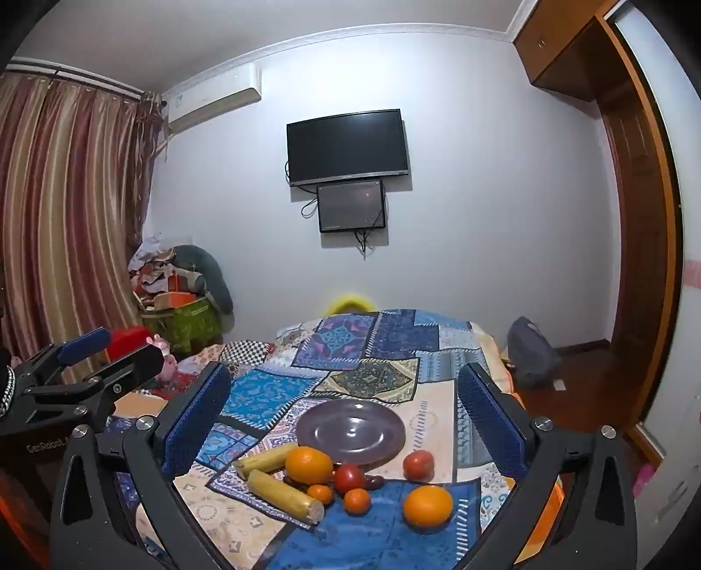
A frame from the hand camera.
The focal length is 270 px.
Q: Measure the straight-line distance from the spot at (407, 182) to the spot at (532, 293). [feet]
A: 3.7
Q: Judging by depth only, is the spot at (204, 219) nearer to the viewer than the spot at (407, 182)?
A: No.
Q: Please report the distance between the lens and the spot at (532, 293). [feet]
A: 4.9
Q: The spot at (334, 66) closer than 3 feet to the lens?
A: No.
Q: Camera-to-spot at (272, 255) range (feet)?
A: 5.8
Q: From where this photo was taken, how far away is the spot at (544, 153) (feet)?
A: 4.2
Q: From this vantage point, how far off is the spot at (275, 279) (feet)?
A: 5.9
